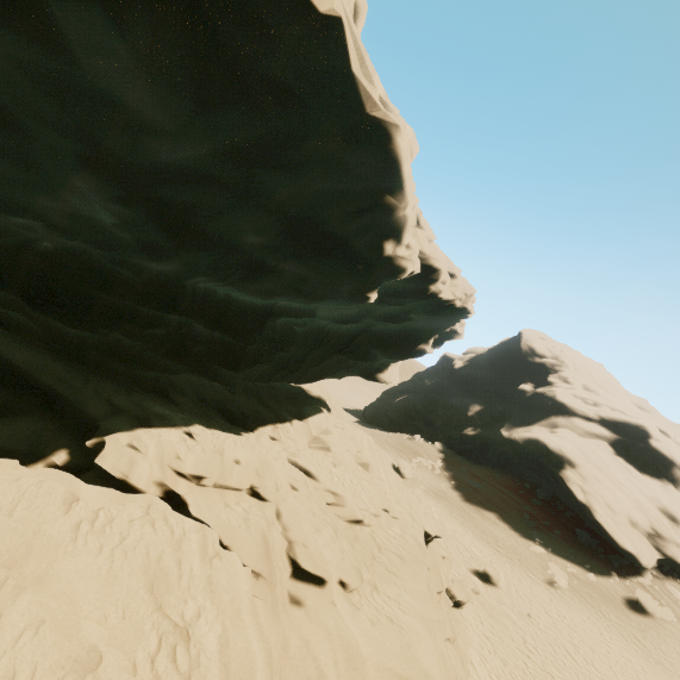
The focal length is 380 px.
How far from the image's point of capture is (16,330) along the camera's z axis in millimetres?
11387

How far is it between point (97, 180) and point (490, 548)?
32.0 metres

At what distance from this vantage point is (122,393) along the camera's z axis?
39.5 ft

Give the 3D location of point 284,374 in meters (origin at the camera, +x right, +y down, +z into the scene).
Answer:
(-2.73, 1.65, 18.28)

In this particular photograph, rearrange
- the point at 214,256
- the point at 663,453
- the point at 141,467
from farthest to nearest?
the point at 663,453 → the point at 141,467 → the point at 214,256

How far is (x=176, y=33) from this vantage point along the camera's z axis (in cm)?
347

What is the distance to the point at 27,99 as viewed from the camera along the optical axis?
437 centimetres

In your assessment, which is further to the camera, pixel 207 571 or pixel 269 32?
pixel 207 571

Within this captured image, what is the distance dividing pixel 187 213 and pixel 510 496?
38439mm

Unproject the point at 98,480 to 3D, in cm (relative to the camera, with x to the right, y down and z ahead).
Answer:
(-529, 307, 815)

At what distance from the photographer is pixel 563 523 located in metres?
33.1

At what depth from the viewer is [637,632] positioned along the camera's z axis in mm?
23853

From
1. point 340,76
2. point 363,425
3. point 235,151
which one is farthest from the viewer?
point 363,425

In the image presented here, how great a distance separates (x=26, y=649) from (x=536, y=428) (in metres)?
46.0

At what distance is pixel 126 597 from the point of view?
3948 millimetres

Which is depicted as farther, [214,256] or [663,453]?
[663,453]

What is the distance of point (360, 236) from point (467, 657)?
17686 mm

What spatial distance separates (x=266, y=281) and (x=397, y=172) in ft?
13.7

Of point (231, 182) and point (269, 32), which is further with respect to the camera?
point (231, 182)

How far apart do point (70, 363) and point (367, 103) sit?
454 inches

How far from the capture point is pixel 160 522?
203 inches

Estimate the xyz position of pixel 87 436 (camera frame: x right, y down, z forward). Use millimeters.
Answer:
(-6654, 2531, 9793)

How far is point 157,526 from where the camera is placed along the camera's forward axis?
5.02m
